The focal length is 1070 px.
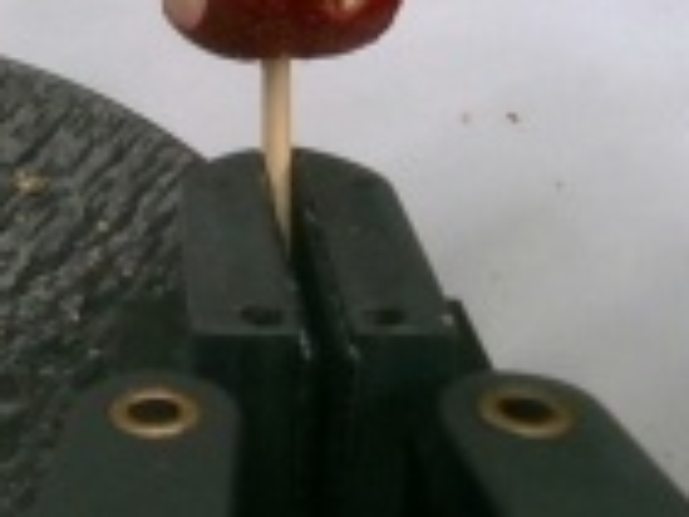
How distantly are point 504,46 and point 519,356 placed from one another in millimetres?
122

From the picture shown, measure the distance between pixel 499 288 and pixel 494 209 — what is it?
0.089ft

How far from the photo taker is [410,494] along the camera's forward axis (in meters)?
0.08

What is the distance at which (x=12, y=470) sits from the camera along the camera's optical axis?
182mm

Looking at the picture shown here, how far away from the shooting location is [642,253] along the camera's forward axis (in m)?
0.29

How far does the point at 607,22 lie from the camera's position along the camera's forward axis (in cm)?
36.2

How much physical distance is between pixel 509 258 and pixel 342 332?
0.637 feet

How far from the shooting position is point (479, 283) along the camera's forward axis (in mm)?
263

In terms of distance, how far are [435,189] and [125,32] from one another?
9.5 centimetres

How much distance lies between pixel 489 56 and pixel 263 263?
254 millimetres

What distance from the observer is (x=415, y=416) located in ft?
0.26

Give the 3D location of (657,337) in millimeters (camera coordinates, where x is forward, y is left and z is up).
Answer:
(268, -71, -18)

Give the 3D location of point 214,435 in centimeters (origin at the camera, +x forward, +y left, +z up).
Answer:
(7.1, 0.9, -1.2)

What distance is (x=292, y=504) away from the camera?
82mm

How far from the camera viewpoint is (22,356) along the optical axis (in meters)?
0.20

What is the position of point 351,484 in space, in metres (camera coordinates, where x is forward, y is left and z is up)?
(0.081, 0.000, -0.016)

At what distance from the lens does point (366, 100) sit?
0.30 meters
